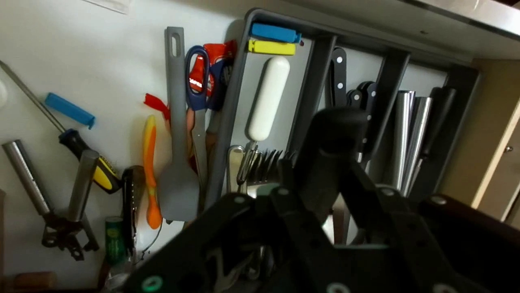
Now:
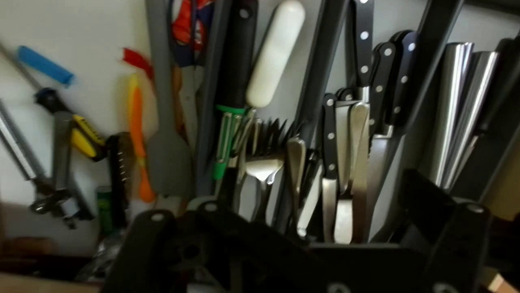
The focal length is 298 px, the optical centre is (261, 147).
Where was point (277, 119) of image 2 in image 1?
[274, 151]
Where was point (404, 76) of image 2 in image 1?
[369, 115]
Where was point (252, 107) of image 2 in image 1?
[254, 141]
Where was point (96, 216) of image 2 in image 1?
[102, 246]
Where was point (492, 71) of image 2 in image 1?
[429, 111]
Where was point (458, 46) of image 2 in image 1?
[405, 93]
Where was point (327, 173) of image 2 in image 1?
hidden
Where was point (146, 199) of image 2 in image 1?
[153, 226]
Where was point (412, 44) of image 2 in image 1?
[373, 91]
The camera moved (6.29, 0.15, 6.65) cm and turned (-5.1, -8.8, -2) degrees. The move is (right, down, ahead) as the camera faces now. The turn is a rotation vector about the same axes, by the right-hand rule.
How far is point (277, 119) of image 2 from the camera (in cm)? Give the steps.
In image 1: (274, 151)
Lens distortion: small
Corrected for the turn = (274, 151) rotated by (5.1, 8.8, 2) degrees = (321, 125)
Parallax in x = 321 − 277 = 44 px
Pixels from centre = 321 − 261 = 60 px
Depth = (focal length × move right − pixels from centre × move ahead) / parallax = (298 × 6.29 − 60 × 6.65) / 44 = (1874.42 − 399) / 44 = 1475.42 / 44 = 33.5 cm
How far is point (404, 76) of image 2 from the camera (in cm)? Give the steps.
In image 1: (369, 115)
Lens distortion: small
Corrected for the turn = (369, 115) rotated by (5.1, 8.8, 2) degrees = (428, 89)
Parallax in x = 428 − 404 = 24 px
Pixels from centre = 428 − 261 = 167 px
Depth = (focal length × move right − pixels from centre × move ahead) / parallax = (298 × 6.29 − 167 × 6.65) / 24 = (1874.42 − 1110.55) / 24 = 763.87 / 24 = 31.8 cm
